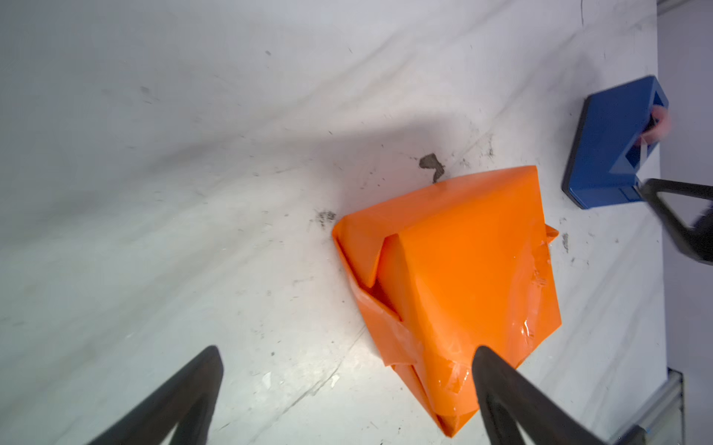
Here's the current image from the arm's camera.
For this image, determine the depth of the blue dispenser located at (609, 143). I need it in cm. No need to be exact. 32
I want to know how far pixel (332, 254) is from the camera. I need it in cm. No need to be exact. 21
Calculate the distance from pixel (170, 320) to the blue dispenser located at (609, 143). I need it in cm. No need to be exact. 50
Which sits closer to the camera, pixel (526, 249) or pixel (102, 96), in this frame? pixel (102, 96)
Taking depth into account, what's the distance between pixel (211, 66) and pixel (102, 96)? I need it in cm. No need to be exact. 6
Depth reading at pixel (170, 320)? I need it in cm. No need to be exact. 16
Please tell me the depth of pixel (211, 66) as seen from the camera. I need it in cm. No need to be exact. 17
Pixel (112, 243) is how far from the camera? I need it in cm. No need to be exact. 15
